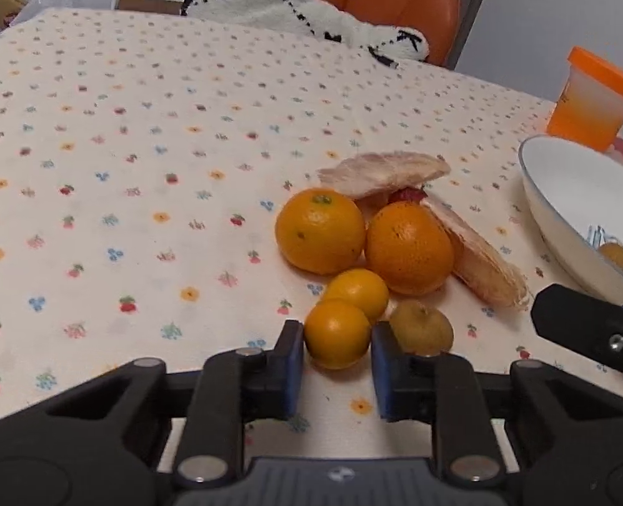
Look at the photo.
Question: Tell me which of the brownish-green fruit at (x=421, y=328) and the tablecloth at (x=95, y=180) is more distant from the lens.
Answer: That's the tablecloth.

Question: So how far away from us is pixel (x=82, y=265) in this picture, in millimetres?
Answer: Depth: 175 mm.

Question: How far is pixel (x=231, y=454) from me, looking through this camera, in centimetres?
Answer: Roughly 6.7 cm.

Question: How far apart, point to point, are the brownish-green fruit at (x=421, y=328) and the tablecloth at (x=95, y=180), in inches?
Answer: I get 6.7 in.

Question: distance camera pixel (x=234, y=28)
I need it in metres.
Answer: Depth: 0.446 m.

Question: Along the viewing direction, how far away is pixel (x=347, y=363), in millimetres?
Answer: Close to 149 mm.

